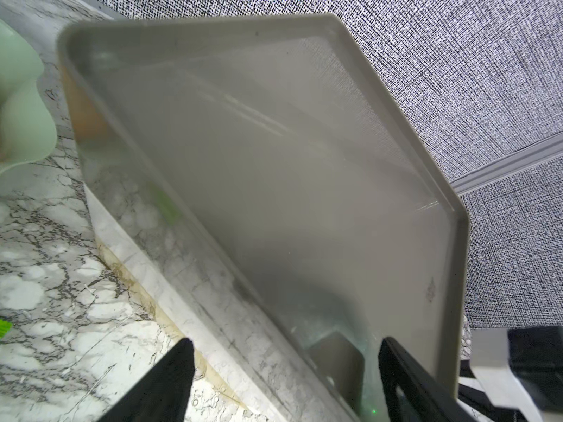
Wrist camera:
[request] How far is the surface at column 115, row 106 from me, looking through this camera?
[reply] 2.9 inches
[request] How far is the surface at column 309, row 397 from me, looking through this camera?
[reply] 3.6 inches
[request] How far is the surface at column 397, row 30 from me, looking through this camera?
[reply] 15.3 inches
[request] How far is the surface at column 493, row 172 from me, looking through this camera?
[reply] 26.3 inches
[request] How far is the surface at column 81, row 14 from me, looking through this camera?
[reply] 11.5 inches
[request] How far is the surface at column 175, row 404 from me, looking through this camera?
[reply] 3.1 inches
